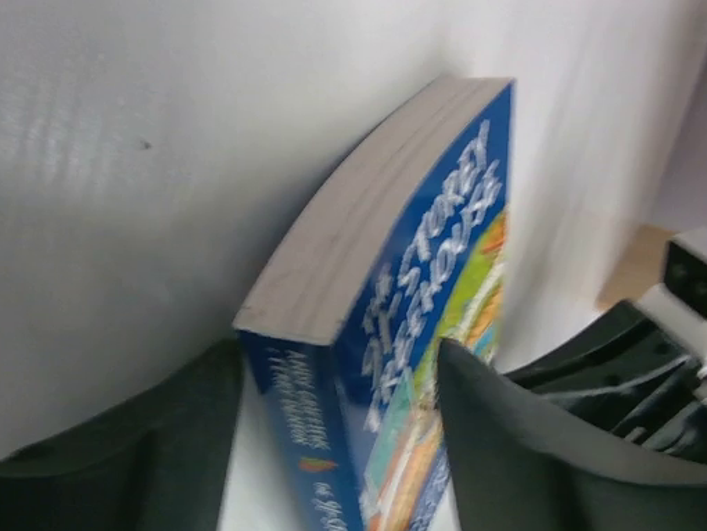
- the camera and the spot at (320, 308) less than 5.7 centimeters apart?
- no
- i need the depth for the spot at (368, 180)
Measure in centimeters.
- About 14.9 centimeters from the camera.
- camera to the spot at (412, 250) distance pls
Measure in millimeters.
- The spot at (412, 250) sits about 149 millimeters away.
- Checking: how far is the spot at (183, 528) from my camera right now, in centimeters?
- Approximately 9.4 centimeters.
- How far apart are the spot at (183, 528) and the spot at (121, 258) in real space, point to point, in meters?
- I get 0.055 meters.
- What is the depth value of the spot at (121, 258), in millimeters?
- Looks like 111 millimeters.
